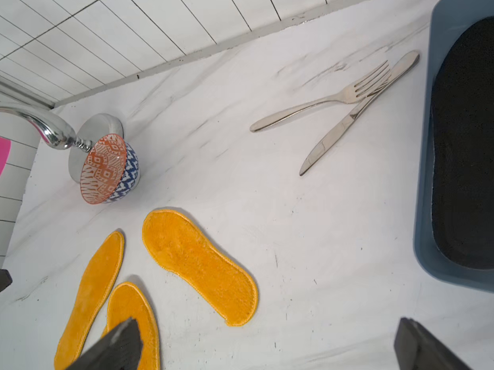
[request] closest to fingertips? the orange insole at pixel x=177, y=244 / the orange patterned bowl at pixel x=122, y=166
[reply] the orange insole
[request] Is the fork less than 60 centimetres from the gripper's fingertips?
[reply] yep
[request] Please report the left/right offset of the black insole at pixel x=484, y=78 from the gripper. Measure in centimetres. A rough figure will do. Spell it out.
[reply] right: twenty-one centimetres
